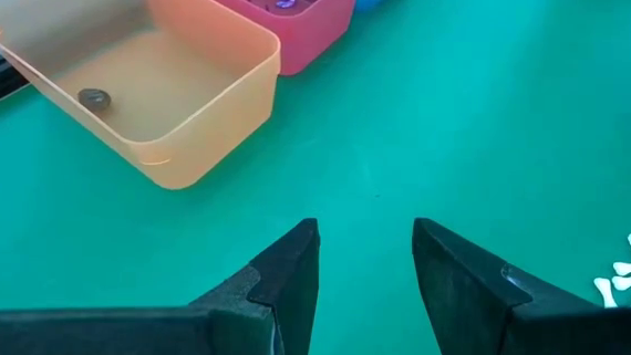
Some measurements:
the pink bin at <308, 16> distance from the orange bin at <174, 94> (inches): 5.2
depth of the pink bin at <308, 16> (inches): 11.6
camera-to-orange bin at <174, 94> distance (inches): 12.4
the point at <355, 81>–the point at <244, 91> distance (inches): 5.3
